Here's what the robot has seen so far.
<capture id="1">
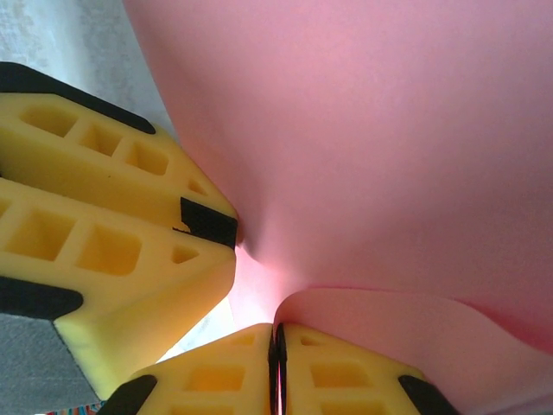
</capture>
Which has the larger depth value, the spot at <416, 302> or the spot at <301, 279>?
The spot at <301, 279>.

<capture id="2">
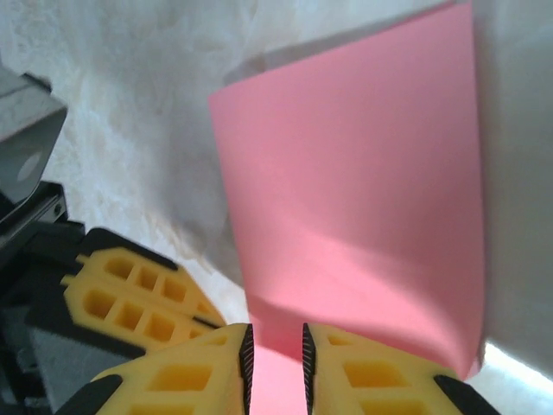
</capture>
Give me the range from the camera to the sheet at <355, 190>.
11.2 cm.

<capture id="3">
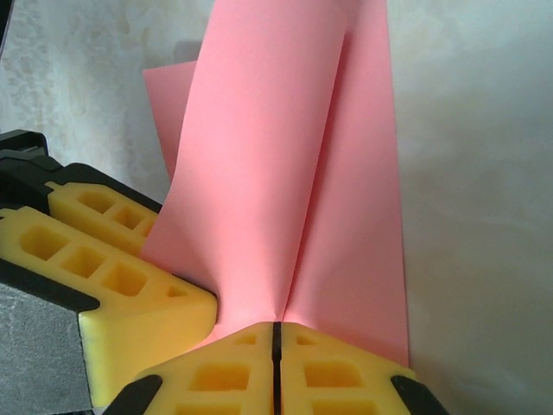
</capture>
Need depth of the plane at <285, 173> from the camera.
8.6 cm.

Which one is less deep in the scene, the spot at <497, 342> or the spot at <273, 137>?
The spot at <497, 342>.

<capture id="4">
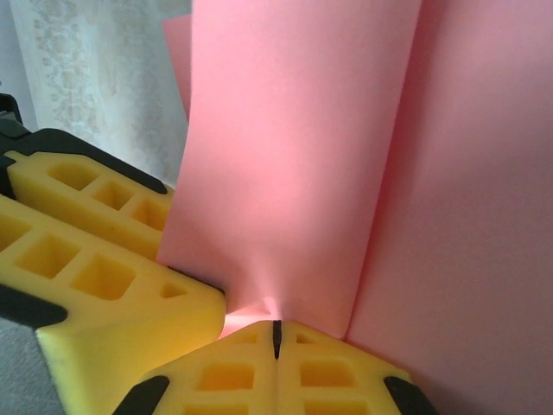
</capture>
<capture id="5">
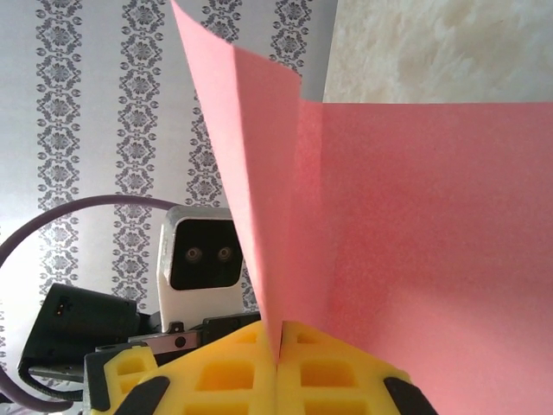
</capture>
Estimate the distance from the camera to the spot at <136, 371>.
14.2 cm.

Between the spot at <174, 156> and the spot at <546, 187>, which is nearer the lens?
The spot at <546, 187>.

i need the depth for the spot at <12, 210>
60.7 cm.

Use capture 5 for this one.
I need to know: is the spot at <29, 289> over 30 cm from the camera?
Yes.

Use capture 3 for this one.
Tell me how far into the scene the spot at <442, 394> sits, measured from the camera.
7.2 cm.

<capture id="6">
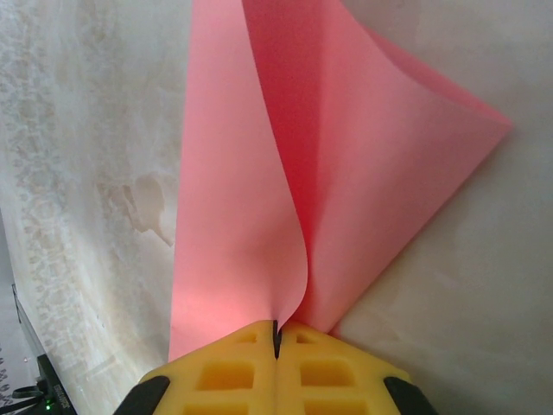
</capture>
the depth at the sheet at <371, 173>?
6.5 cm.

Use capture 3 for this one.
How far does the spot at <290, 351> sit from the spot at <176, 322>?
4.1 cm.

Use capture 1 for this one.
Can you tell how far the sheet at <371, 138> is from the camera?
5.5 cm.

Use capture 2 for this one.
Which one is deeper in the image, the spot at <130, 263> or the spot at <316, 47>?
The spot at <130, 263>.

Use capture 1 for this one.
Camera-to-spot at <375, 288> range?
6.7 cm.

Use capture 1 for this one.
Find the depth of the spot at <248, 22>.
6.5 cm.

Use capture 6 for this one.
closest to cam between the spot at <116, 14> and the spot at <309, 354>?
The spot at <309, 354>.

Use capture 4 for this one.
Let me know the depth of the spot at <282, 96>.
6.5 cm.

